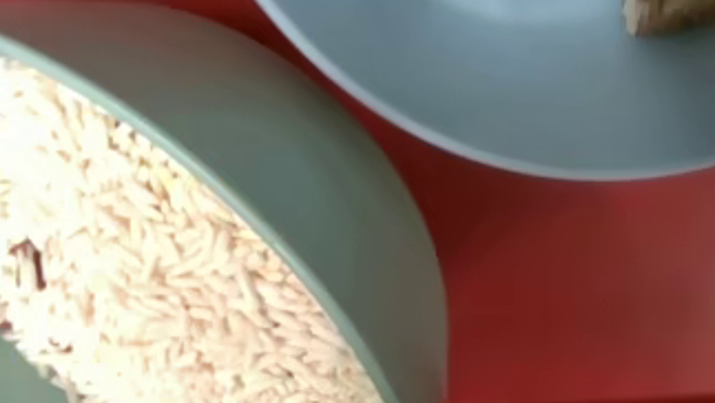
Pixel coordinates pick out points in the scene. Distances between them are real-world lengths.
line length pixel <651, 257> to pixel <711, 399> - 5.3 cm
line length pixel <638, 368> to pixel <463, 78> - 11.0 cm
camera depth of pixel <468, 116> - 10.5 cm
